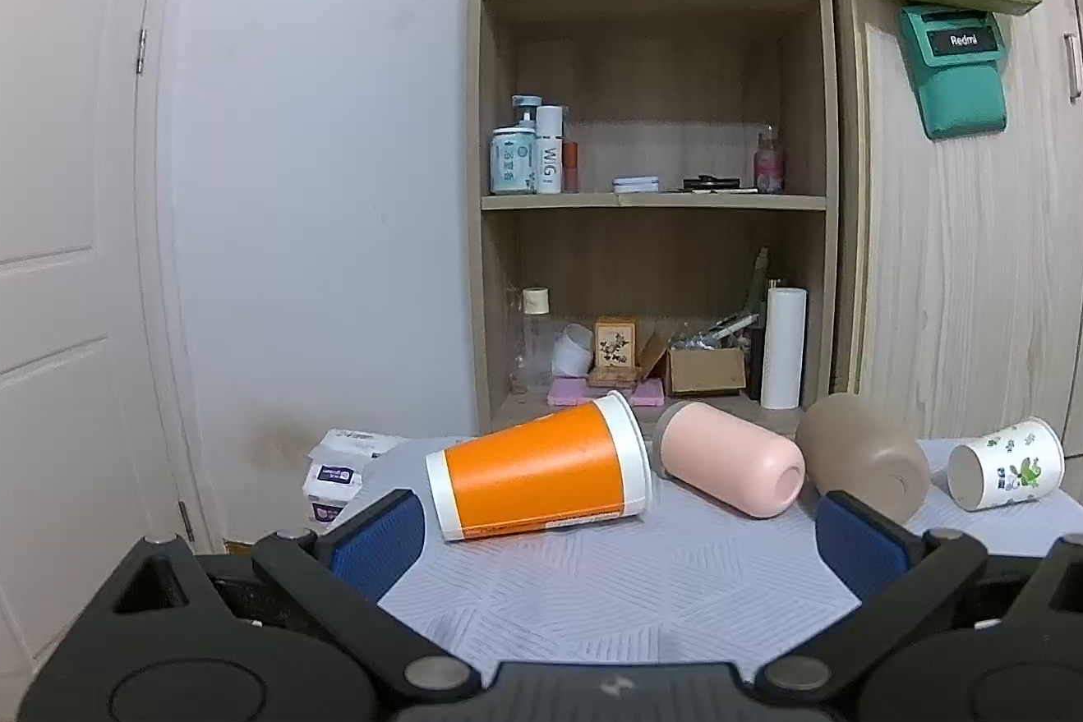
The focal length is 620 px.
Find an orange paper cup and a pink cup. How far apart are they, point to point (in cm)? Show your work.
Orange paper cup: at (536, 479), depth ≈ 38.2 cm
Pink cup: at (730, 458), depth ≈ 42.8 cm
Difference in the image plane ≈ 13.2 cm
Depth difference = 42.8 - 38.2 = 4.6 cm
Total distance = √(difference in the image plane² + depth difference²) = √(13.2² + 4.6²) = 14.0 cm
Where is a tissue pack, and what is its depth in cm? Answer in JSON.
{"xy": [339, 475], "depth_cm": 96.7}
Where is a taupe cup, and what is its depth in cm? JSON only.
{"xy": [865, 466], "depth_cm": 37.4}
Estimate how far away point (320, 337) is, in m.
1.196
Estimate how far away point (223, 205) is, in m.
1.124
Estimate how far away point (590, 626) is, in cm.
31.1
